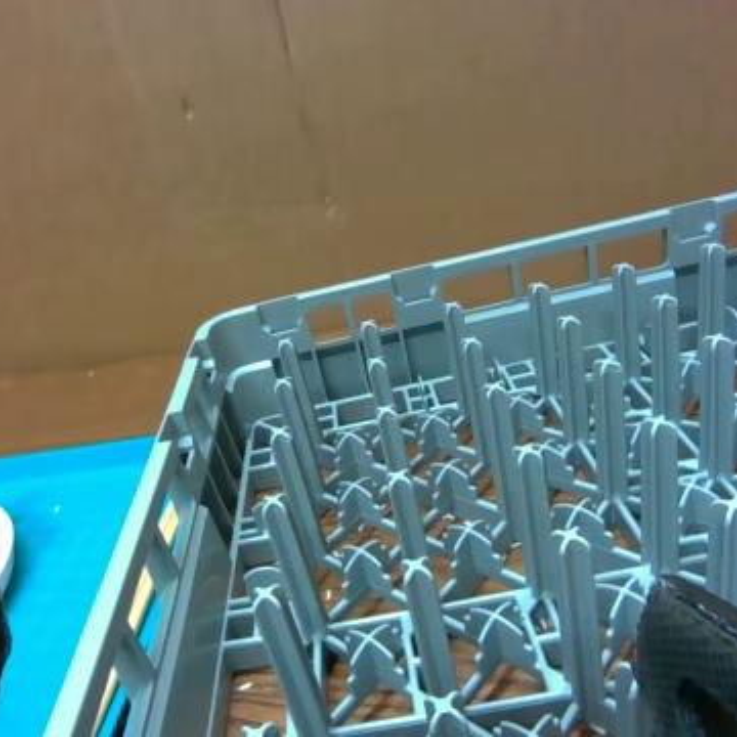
Quick one: is the rack at pixel (592, 471) leftward of the tool tip?
A. No B. Yes
Answer:
A
How far off is the rack at pixel (592, 471) from whoever took this picture?
A. 13.9 inches B. 23.9 inches
Answer:
A
